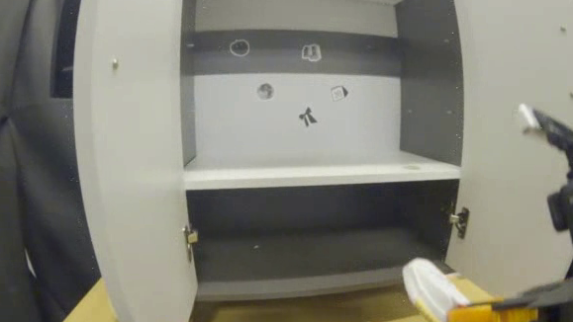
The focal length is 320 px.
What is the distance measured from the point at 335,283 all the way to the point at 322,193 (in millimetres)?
289

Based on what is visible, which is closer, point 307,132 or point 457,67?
point 457,67

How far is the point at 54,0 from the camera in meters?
0.612

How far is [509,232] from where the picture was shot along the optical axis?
380mm

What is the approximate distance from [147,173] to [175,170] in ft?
0.381

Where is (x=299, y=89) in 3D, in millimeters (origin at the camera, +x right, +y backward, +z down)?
(30, -685, -181)

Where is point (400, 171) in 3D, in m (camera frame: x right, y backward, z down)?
(0.189, -0.501, 0.018)

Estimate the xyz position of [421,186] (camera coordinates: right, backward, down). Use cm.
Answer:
(29.4, -64.3, 5.9)

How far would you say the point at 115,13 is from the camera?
178 mm

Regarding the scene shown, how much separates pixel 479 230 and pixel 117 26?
572mm

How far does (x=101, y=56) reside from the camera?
0.166 meters

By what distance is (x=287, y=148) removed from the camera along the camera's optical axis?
0.703 meters

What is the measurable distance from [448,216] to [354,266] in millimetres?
209

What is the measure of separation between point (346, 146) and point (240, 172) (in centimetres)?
31.1

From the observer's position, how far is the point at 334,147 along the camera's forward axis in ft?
2.365

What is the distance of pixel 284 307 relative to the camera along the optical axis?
560 mm

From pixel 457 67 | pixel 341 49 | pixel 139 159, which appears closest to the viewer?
pixel 139 159

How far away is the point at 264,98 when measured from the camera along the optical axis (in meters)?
0.676

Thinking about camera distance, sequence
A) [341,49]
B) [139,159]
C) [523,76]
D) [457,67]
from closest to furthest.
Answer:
[139,159]
[523,76]
[457,67]
[341,49]

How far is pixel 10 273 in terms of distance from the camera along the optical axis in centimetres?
59.9

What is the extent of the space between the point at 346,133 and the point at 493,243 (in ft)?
1.393

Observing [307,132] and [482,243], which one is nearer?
[482,243]
